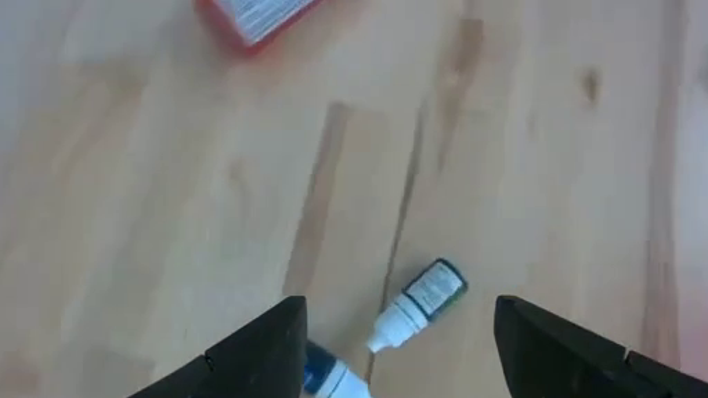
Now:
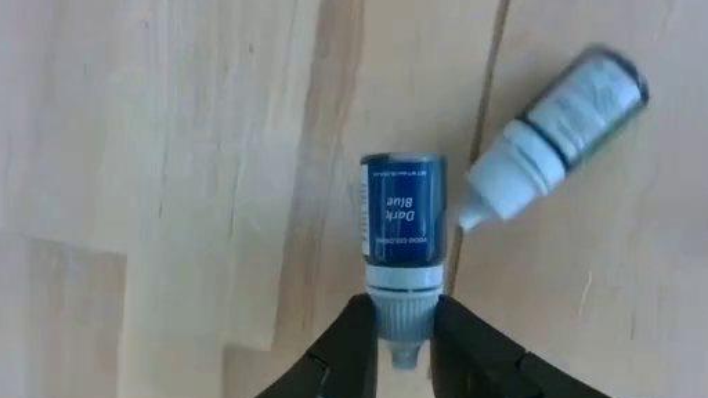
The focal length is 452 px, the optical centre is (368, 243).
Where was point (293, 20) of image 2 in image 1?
[283, 229]
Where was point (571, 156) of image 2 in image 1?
[429, 313]
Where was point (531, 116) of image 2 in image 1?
[408, 292]
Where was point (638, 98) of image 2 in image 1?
[461, 285]
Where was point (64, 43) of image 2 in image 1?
[144, 229]
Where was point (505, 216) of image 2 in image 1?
[396, 345]
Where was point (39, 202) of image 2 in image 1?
[103, 323]
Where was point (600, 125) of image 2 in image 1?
[443, 298]
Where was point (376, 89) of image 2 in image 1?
[327, 270]
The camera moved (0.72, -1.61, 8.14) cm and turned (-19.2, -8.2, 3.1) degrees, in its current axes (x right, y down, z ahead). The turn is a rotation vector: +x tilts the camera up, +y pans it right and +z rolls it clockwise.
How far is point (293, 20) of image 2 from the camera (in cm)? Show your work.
In image 1: (283, 229)
Lens distortion: small
With the camera's turn undone = (283, 229) rotated by (19.2, 8.2, -3.1) degrees = (341, 74)
Parallax in y = 74 - 20 = 54 px
Pixels from centre = 74 - 243 = -169 px
Depth = (focal length * move down - pixels from centre * move ahead) / parallax = (452 * (-1.61) - (-169) * 8.14) / 54 = (-727.72 - (-1375.66)) / 54 = 647.94 / 54 = 12.0 cm
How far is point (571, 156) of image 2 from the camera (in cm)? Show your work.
In image 1: (429, 313)
Lens distortion: small
With the camera's turn undone = (429, 313) rotated by (19.2, 8.2, -3.1) degrees = (497, 154)
Parallax in x = 497 - 571 = -74 px
Pixels from centre = 497 - 368 = 129 px
Depth = (focal length * move right - pixels from centre * move ahead) / parallax = (452 * 0.72 - 129 * 8.14) / (-74) = (325.44 - 1050.06) / (-74) = -724.62 / (-74) = 9.8 cm
